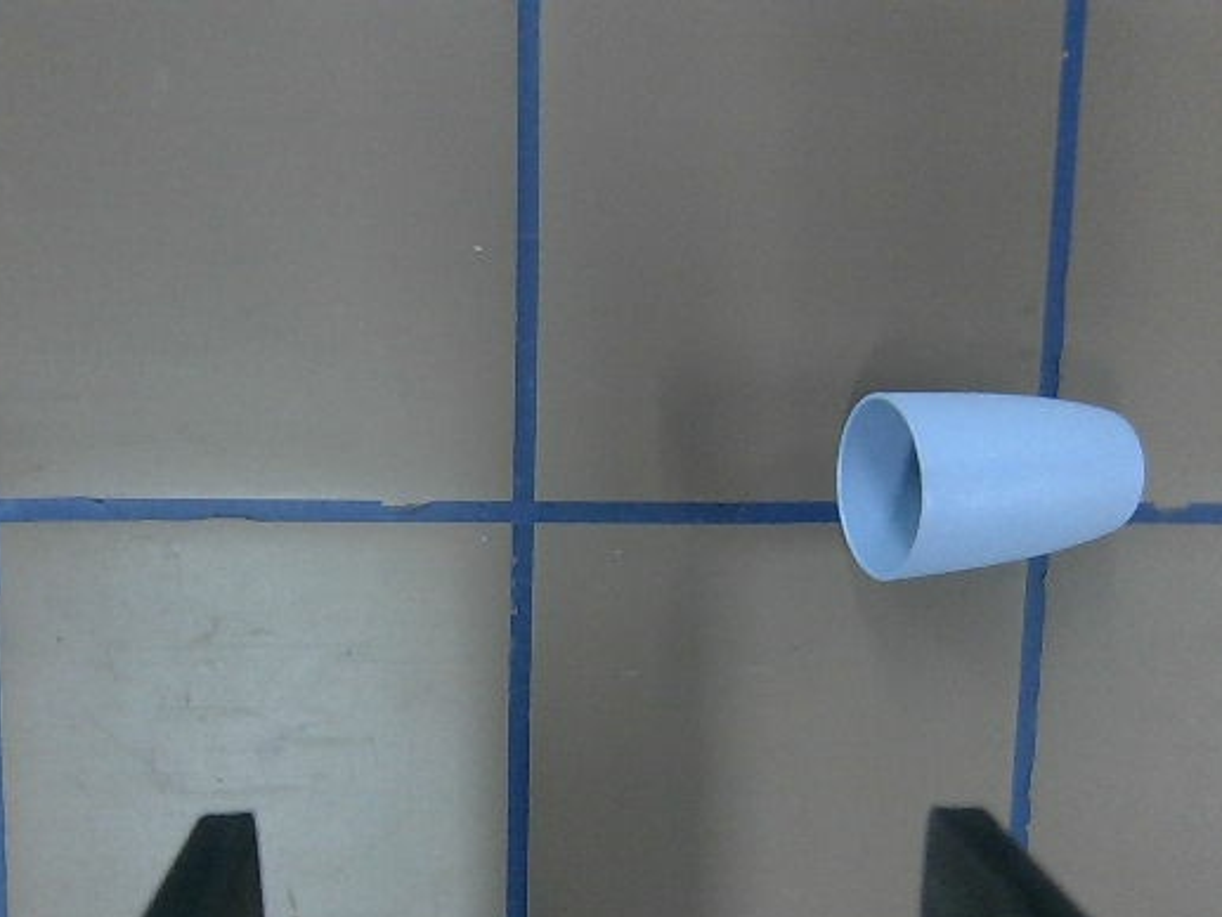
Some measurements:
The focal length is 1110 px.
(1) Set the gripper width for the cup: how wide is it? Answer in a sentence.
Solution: The cup is roughly 6.8 centimetres across.
